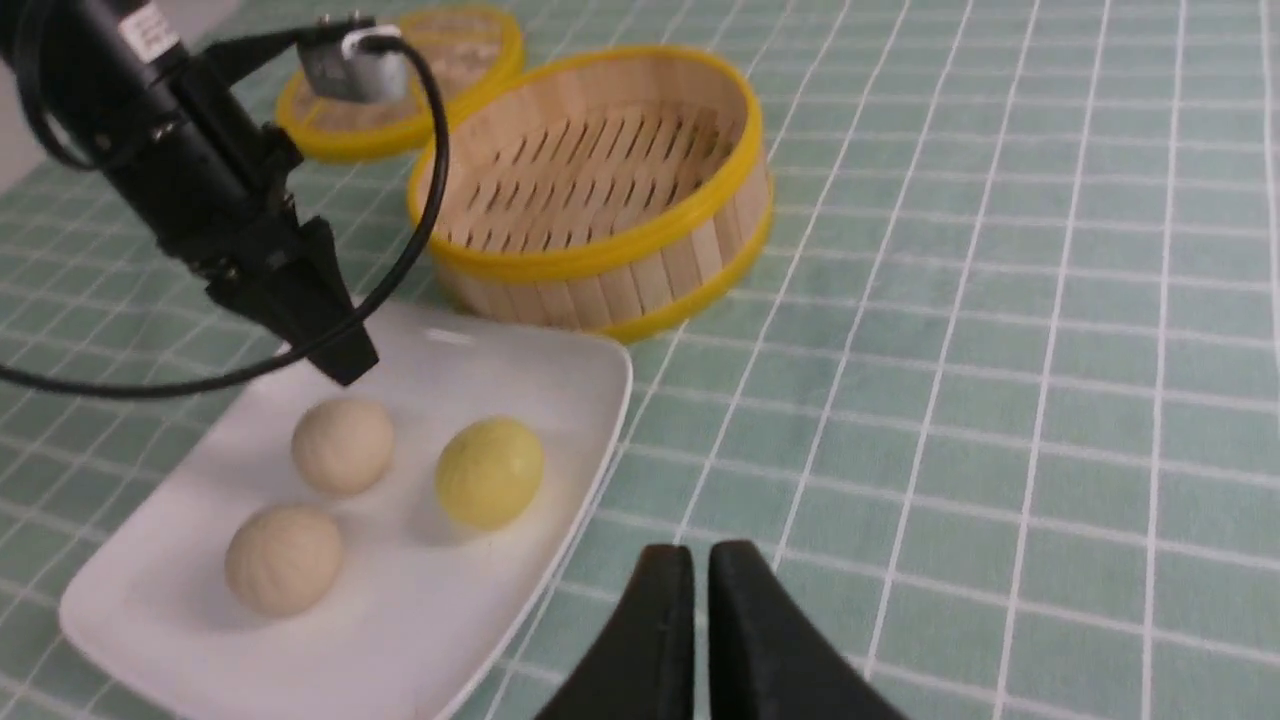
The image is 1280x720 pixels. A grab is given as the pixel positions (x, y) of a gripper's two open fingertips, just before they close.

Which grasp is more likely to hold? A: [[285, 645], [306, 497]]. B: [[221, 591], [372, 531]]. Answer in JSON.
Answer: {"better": "B", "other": "blocked"}

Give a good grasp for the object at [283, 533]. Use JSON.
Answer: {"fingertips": [[217, 595], [379, 548]]}

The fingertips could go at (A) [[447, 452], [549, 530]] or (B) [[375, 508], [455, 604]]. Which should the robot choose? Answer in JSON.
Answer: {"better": "A", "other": "misses"}

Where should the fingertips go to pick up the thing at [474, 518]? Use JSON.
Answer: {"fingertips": [[425, 549], [570, 431]]}

